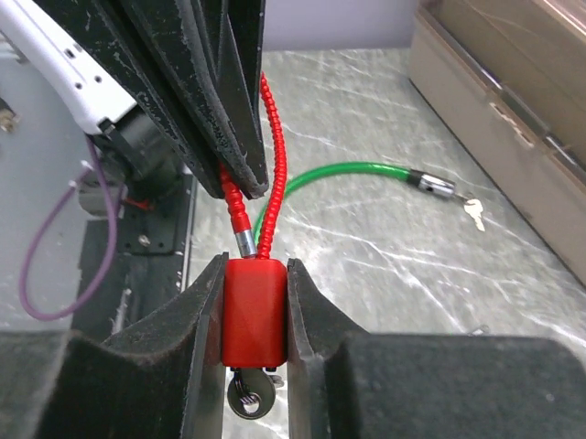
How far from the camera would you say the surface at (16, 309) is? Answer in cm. approx. 43.9 cm
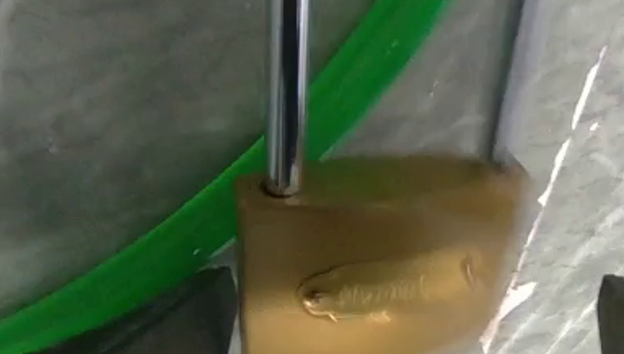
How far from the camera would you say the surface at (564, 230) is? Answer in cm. approx. 20.9 cm
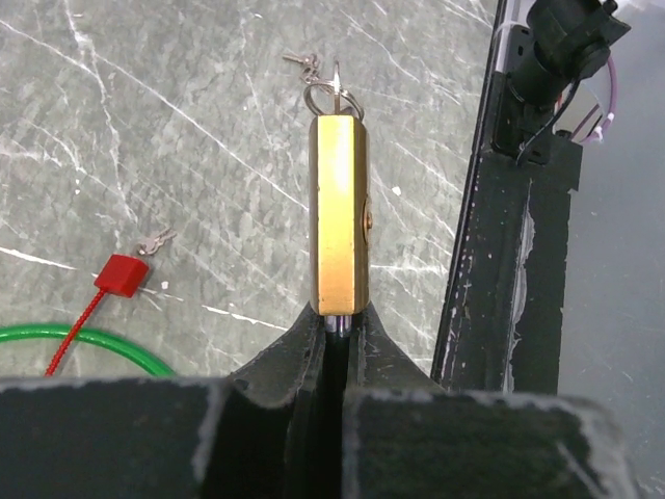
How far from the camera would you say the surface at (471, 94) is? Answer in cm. approx. 53.2 cm
